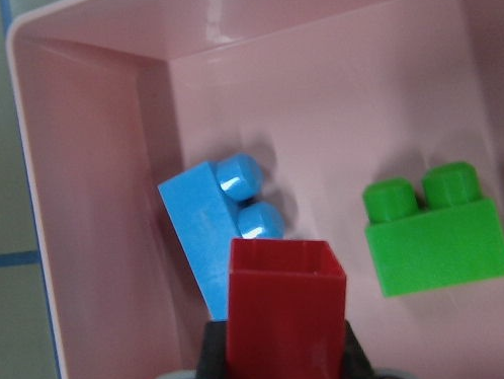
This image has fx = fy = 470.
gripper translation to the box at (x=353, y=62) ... Right by 55 mm, up by 114 mm, forward by 136 mm.
